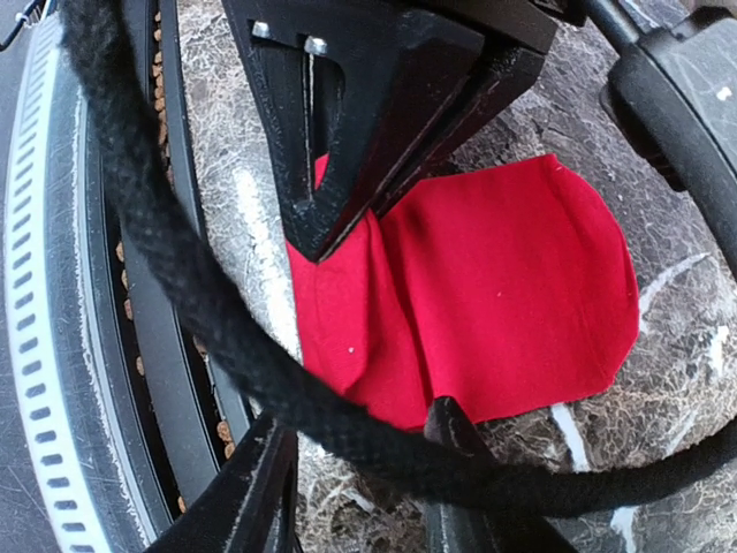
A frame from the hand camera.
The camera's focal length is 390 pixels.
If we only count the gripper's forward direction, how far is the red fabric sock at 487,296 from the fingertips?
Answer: The axial distance from the jaws to the red fabric sock at 487,296 is 0.045 m.
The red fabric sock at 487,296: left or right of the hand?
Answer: In this image, the red fabric sock at 487,296 sits on the gripper's right.
